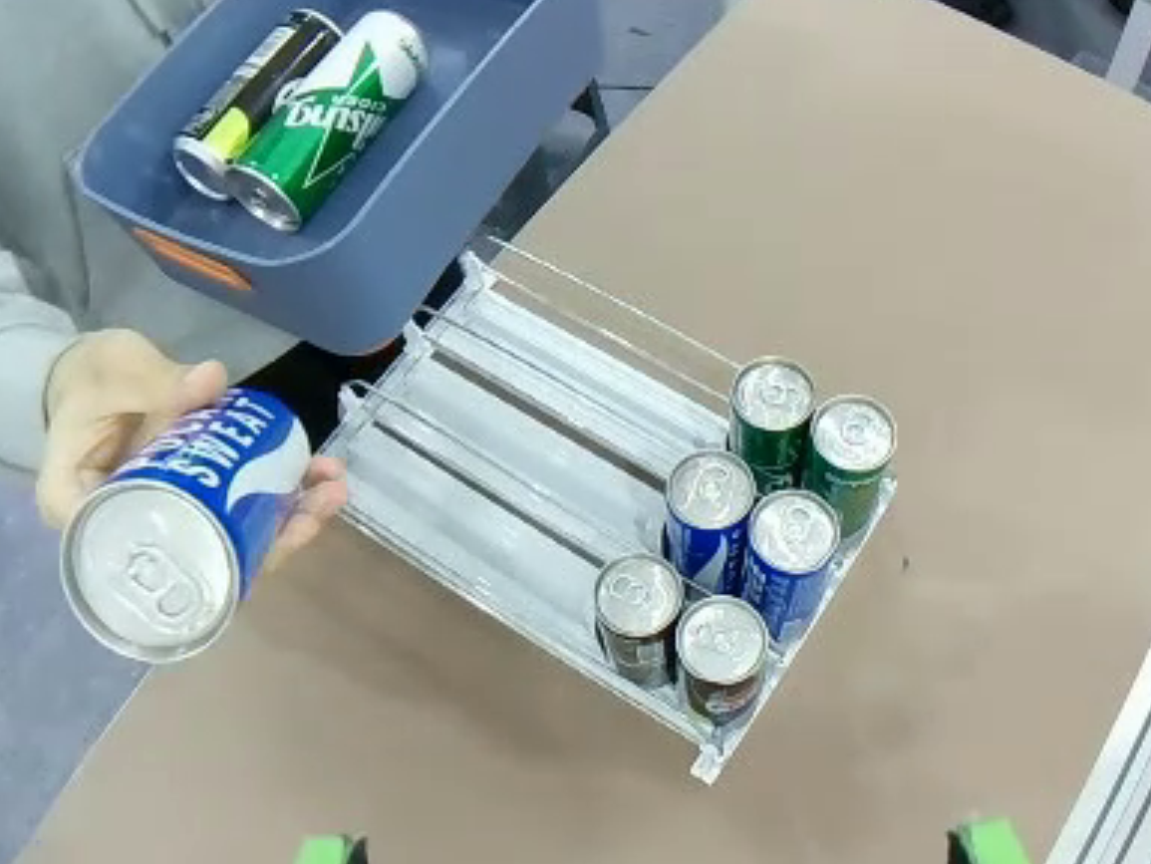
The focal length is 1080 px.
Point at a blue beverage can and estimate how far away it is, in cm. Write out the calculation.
Pixel: (707, 491)
Opposite edges: (668, 521), (745, 521)
Span in pixels = 745 - 668 = 77 px
Physical span ≈ 4.4 cm
Distance from the camera = focal length × physical span / span in pixels = 1080 × 4.4 / 77 = 61.7 cm
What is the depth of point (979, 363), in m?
0.814
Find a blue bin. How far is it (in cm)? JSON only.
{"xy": [494, 118], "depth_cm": 53.3}
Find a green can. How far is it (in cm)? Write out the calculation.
Pixel: (853, 432)
Opposite edges: (811, 451), (882, 475)
Span in pixels = √((882 - 811)² + (475 - 451)²) = 75 px
Physical span ≈ 4.4 cm
Distance from the camera = focal length × physical span / span in pixels = 1080 × 4.4 / 75 = 63.4 cm
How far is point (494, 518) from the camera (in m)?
0.760
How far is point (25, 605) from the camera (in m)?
1.686
